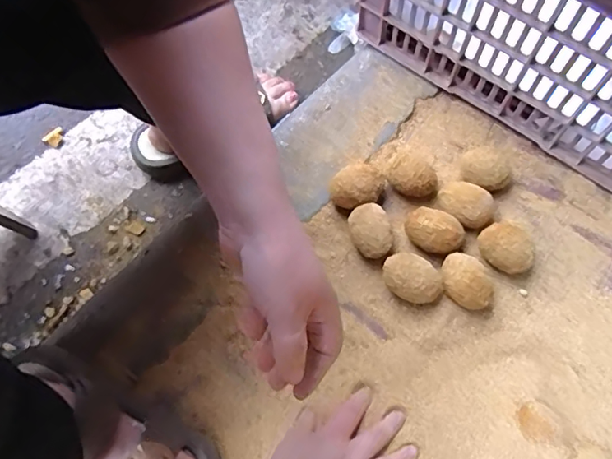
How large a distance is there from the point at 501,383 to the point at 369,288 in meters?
0.168

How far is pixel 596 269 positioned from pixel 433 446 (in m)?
0.269

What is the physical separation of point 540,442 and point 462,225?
22.5 cm

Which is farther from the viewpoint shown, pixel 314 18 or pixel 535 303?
pixel 314 18

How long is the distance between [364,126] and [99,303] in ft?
1.239

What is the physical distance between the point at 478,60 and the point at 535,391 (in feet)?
1.214

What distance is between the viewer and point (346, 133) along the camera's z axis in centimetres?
65.0

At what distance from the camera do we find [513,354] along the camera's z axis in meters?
0.554

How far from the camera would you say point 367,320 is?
0.585 meters

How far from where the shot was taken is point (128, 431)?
0.512 m

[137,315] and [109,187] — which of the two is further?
[109,187]

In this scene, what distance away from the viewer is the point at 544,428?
497mm

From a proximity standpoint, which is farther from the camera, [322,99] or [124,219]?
[124,219]

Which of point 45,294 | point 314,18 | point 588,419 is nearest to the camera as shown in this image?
point 588,419

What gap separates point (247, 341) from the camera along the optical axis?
0.583m

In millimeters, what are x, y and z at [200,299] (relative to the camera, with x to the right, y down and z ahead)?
(-118, 78, 594)

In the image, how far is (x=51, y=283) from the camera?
720mm

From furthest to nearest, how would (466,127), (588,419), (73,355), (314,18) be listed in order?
(314,18) > (466,127) > (73,355) > (588,419)

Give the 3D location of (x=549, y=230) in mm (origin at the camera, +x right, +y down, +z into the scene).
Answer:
(284, 1, 593)

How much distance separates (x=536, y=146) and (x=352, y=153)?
22.9 cm

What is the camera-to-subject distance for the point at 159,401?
1.866 ft

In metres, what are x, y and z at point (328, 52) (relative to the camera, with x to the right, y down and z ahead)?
(0.037, -0.287, 0.818)

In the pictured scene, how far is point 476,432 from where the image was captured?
51.6 cm
